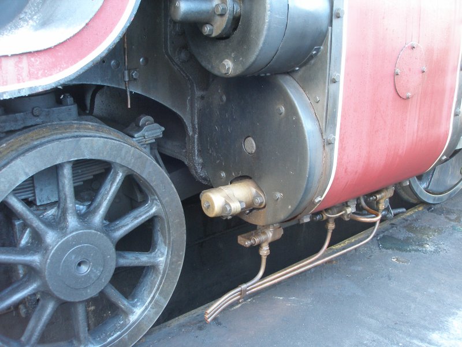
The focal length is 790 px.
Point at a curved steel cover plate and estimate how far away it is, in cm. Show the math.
Location: (410, 70)
Edge pixels: (405, 98), (414, 42)
Size in pixels = sqrt((414 - 405)^2 + (98 - 42)^2) = 57 px
True size: about 23.3 cm
Depth = focal length * true size / size in pixels = 790 * 23.3 / 57 = 322.9 cm
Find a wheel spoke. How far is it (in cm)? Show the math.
Location: (105, 194)
Edge pixels: (92, 220), (120, 168)
Size in pixels = sqrt((120 - 92)^2 + (220 - 168)^2) = 59 px
True size: about 21.3 cm
Depth = focal length * true size / size in pixels = 790 * 21.3 / 59 = 285.2 cm
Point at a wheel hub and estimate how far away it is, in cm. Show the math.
Location: (80, 265)
Edge pixels: (53, 292), (107, 237)
Size in pixels = sqrt((107 - 53)^2 + (292 - 237)^2) = 77 px
True size: about 26.8 cm
Depth = focal length * true size / size in pixels = 790 * 26.8 / 77 = 275.0 cm
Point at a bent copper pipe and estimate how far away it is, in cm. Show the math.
Location: (289, 269)
Edge pixels: (204, 314), (379, 222)
Size in pixels = sqrt((379 - 204)^2 + (314 - 222)^2) = 198 px
True size: about 83.2 cm
Depth = focal length * true size / size in pixels = 790 * 83.2 / 198 = 332.0 cm
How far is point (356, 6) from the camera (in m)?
2.958
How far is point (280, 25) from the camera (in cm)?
276.2
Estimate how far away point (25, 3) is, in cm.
247.1
